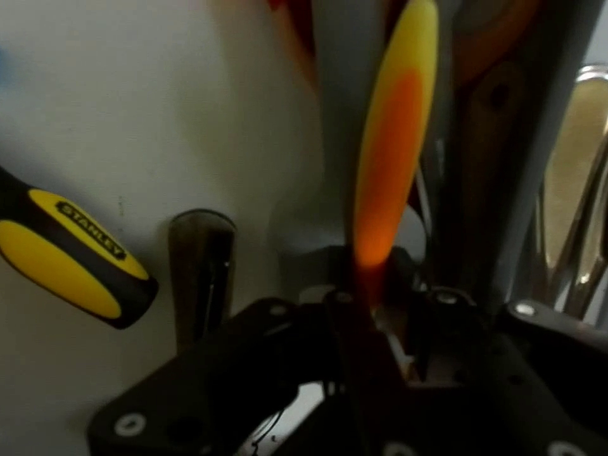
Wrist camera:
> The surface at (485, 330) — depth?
10.6 cm.
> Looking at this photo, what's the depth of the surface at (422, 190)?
14.9 cm.
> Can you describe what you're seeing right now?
My black gripper is at an orange and yellow handle, with a Stanley-branded handle and a dark metallic handle to the left on a pale surface, and shiny metal utensils at the right edge.
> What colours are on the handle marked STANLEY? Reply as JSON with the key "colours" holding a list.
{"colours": ["yellow", "black"]}
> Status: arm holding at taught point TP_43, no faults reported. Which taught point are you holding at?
I'm holding at taught point TP_43.
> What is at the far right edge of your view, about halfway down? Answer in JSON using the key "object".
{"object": "shiny metal utensils"}
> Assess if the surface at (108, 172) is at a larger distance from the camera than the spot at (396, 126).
Yes.
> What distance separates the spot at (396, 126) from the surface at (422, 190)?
3.7 cm.
